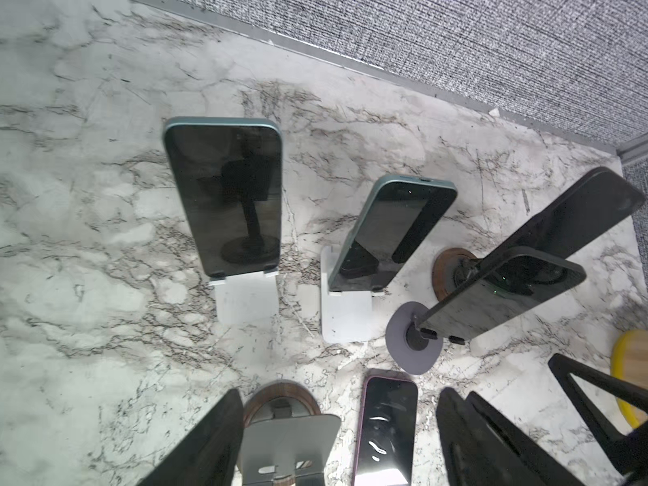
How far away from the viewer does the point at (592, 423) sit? Approximately 0.187 m
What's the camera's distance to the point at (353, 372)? Approximately 0.322 m
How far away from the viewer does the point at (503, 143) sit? Approximately 0.468 m
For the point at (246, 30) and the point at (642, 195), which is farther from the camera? The point at (246, 30)
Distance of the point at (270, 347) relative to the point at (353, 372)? Approximately 0.103 m
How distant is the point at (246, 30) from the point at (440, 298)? Approximately 0.441 m
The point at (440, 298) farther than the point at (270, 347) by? Approximately 0.062 m
